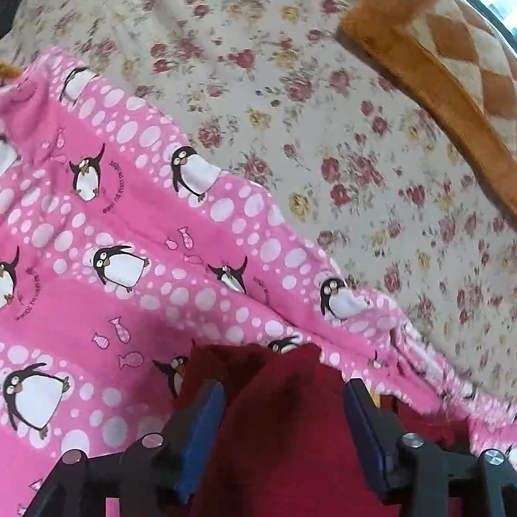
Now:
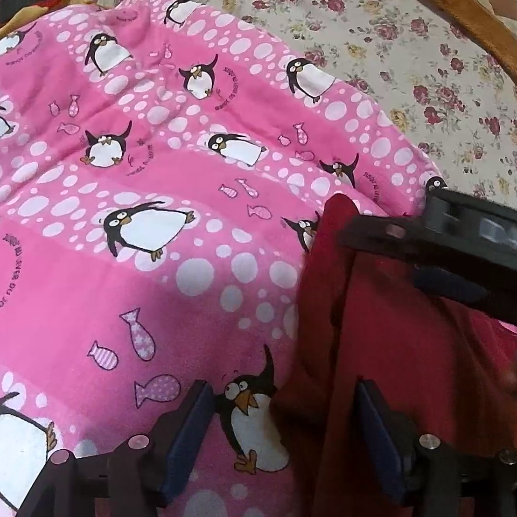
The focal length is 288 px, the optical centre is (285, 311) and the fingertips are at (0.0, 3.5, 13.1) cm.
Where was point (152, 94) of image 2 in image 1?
[37, 209]
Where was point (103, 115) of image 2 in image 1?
out of view
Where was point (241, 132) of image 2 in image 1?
[126, 240]
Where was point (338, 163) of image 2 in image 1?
[227, 266]
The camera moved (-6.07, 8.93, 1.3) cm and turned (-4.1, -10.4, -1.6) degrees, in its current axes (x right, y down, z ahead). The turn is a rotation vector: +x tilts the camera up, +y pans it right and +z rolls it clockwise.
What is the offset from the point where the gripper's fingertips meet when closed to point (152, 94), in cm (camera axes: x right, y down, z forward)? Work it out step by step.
Match in image 1: (37, 209)
Lens distortion: too large to triangulate
Estimated depth ~ 18.7 cm
Right of the camera ~ -12.2 cm
Down from the camera ~ -19.9 cm
Offset = (right, down, depth) - fingertips = (-12.2, -19.9, 18.7) - (0.0, 3.5, 13.1) = (-12.2, -23.4, 5.6) cm
Between the fingers? no
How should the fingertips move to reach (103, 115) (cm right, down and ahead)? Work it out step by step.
Match in image 1: out of view, so can't triangulate
Estimated depth ~ 16.6 cm
Right of the camera ~ -15.6 cm
Down from the camera ~ -16.7 cm
Offset = (right, down, depth) - fingertips = (-15.6, -16.7, 16.6) - (0.0, 3.5, 13.1) = (-15.6, -20.2, 3.5) cm
Between the fingers? no
